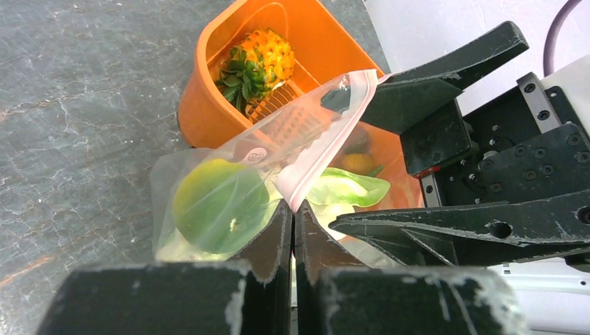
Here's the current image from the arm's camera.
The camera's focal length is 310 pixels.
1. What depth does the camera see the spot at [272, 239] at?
About 9.6 centimetres from the camera.
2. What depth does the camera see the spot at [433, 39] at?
About 81.2 centimetres from the camera.
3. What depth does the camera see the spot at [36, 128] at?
About 35.8 centimetres from the camera.
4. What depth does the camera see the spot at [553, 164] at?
About 15.4 centimetres from the camera.
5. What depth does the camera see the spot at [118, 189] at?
About 38.9 centimetres from the camera.
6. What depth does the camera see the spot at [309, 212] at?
About 12.5 centimetres from the camera.
